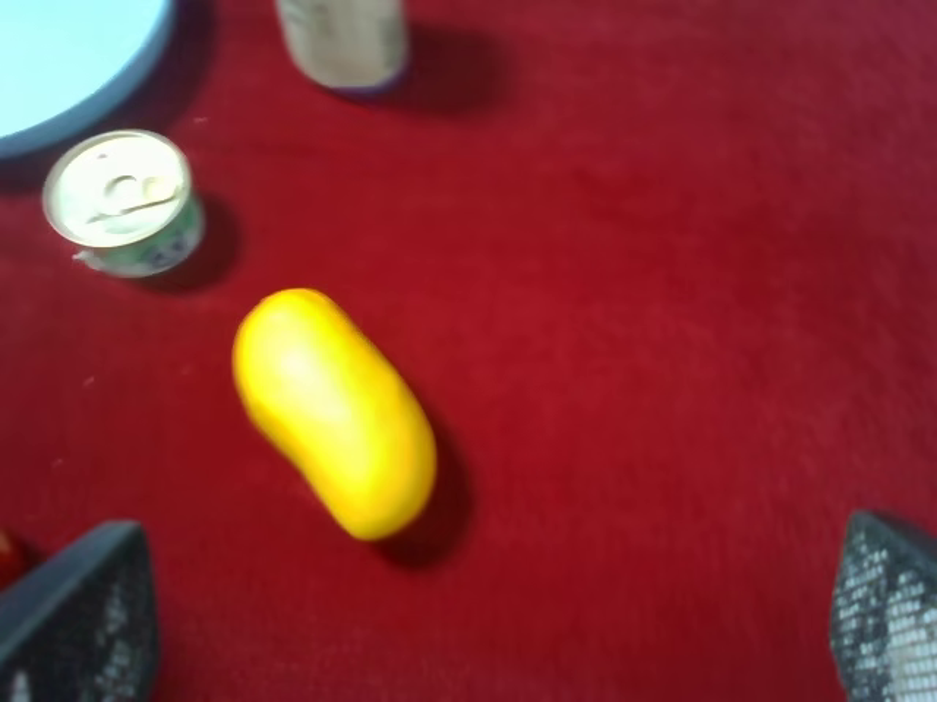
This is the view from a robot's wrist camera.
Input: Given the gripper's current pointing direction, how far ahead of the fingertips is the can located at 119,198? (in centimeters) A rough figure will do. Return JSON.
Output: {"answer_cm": 32}
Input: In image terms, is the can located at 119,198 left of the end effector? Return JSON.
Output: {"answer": true}
